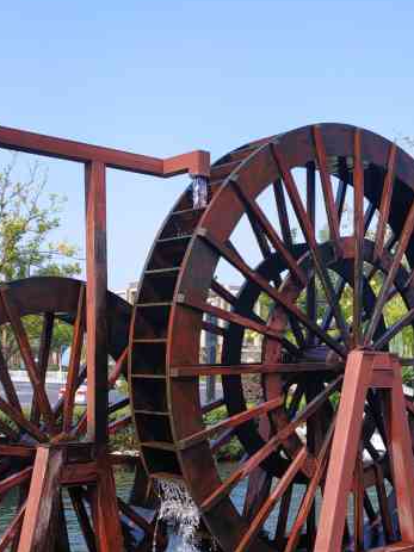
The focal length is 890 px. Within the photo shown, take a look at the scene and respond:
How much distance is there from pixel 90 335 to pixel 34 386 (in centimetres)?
74

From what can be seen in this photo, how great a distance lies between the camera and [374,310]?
914 cm

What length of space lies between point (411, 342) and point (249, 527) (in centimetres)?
2682

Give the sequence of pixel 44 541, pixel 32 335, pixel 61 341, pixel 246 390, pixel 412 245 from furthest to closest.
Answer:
pixel 61 341, pixel 32 335, pixel 246 390, pixel 412 245, pixel 44 541

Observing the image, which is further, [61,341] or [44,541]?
[61,341]

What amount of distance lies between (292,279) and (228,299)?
0.83 meters

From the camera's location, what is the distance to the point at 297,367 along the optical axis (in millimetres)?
8546

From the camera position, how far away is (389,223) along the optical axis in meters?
10.9

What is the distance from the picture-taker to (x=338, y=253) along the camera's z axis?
31.6 feet

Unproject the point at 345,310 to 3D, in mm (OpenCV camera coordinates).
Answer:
(4879, 1233, 31247)

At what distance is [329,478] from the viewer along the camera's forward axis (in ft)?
26.2

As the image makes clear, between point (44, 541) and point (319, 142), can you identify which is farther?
point (319, 142)

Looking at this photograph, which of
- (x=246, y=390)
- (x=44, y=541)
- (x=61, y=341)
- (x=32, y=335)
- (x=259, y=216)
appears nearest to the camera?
(x=44, y=541)

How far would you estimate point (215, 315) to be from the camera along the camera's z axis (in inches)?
312

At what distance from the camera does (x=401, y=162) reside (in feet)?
32.6

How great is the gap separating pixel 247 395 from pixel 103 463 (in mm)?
15499

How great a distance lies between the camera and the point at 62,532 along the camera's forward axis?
8.19 metres

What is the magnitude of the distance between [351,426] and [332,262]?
7.41 ft

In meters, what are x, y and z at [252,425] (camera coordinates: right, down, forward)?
(0.51, 1.66, 9.75)

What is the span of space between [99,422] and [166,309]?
119cm

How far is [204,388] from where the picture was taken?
116 ft

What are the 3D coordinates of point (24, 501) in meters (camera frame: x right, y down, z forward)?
(-1.64, 2.02, 7.79)
